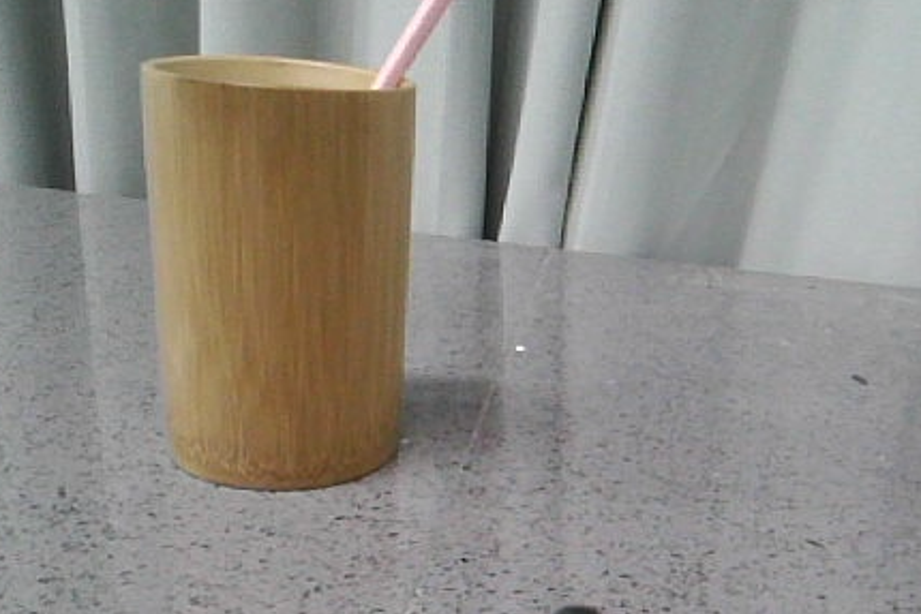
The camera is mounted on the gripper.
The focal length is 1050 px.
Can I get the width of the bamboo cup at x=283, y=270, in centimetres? 7.6
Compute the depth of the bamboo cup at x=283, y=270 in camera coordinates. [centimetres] 31.3
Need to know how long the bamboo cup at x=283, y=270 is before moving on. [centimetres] 14.7
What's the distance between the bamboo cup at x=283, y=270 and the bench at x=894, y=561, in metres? 0.211
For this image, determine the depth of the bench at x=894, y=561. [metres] 0.338
